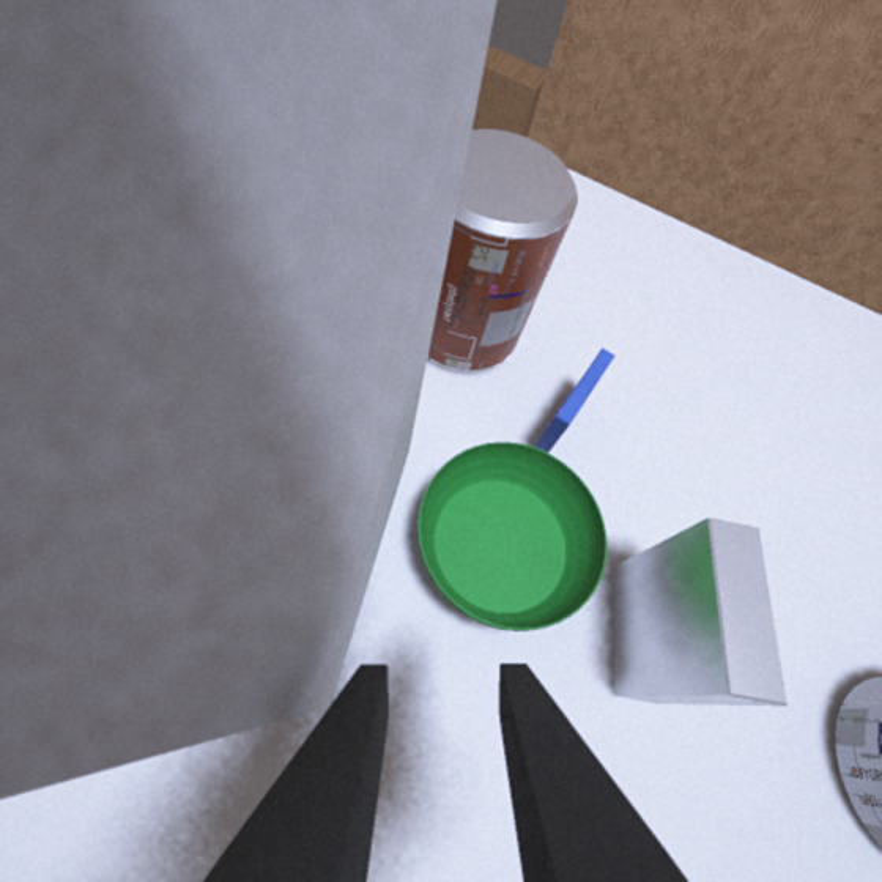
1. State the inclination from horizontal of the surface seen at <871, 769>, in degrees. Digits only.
90
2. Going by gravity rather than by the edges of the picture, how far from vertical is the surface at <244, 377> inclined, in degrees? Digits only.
0
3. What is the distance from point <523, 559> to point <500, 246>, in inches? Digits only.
6.0
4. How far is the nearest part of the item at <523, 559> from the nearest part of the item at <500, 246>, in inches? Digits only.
2.5
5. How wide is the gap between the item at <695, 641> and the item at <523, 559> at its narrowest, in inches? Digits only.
0.7
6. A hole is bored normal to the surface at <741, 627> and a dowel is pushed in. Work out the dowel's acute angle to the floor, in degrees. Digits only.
90
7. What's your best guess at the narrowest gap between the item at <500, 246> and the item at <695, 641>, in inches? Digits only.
5.3
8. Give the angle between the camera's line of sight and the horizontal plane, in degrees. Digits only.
62
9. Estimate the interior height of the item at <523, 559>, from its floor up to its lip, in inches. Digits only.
1.0
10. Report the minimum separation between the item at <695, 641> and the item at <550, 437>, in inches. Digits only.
2.7
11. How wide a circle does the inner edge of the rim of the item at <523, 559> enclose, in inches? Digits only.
3.5
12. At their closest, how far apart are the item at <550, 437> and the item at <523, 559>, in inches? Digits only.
0.5
